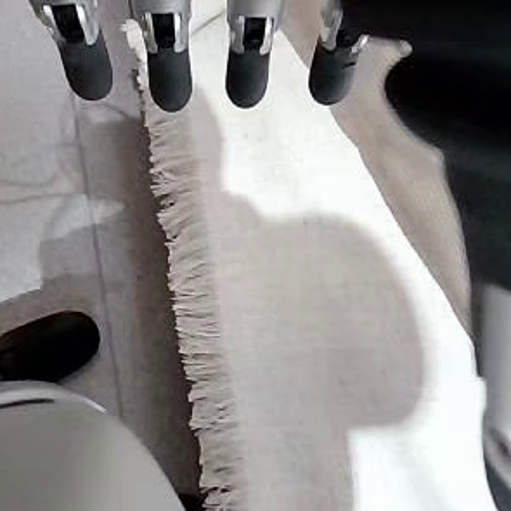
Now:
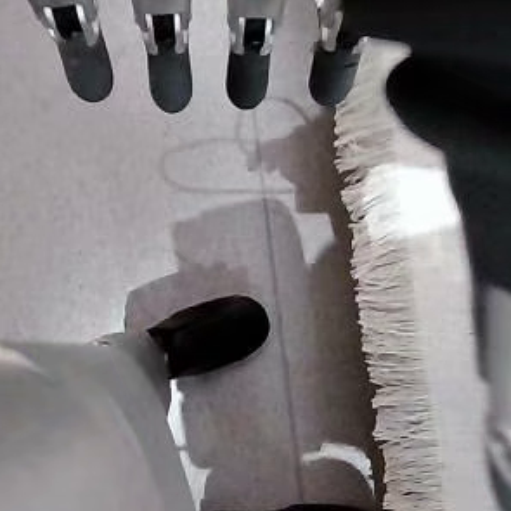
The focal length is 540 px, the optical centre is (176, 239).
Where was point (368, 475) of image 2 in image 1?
[188, 459]
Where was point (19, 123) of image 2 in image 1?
out of view
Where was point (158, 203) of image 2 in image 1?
out of view
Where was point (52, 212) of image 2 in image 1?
out of view
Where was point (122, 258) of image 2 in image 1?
out of view
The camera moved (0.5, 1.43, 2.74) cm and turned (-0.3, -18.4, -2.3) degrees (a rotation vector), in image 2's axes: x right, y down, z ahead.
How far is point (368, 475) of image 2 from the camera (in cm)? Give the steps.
In image 1: (188, 459)
Lens distortion: small
Without the rotation = (188, 459) rotated by (0.3, 18.4, 2.3) degrees = (359, 472)
Shift in x = 359 − 368 = -9 px, too small to triangulate
Depth by eye ≈ 56.0 cm
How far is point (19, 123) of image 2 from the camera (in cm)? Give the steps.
In image 1: out of view, so can't triangulate
Depth by eye ≈ 63.1 cm
